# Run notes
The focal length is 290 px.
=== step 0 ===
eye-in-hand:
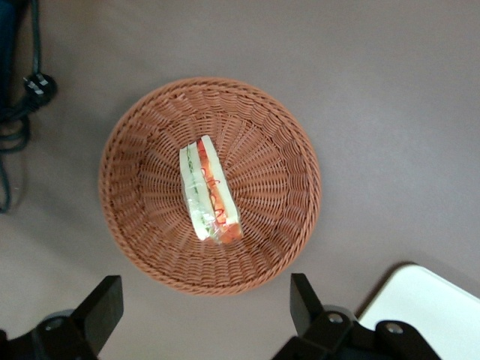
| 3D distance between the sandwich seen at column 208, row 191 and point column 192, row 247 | 13.1 cm |
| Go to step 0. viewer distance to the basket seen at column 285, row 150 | 39.6 cm |
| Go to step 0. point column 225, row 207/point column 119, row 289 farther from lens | point column 225, row 207 |
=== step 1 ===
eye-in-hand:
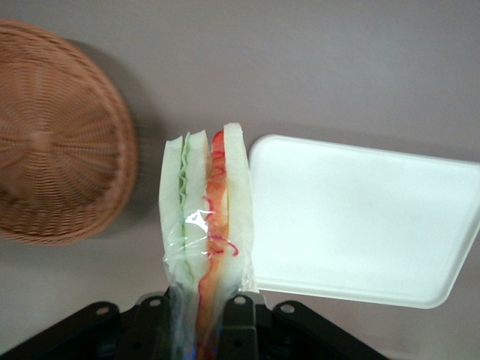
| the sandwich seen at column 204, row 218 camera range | 13.4 cm |
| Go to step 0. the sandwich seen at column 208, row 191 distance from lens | 34.2 cm |
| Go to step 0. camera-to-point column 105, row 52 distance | 40.9 cm |
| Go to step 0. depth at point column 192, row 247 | 43.5 cm |
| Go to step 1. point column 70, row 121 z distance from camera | 40.6 cm |
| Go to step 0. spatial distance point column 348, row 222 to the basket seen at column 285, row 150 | 14.7 cm |
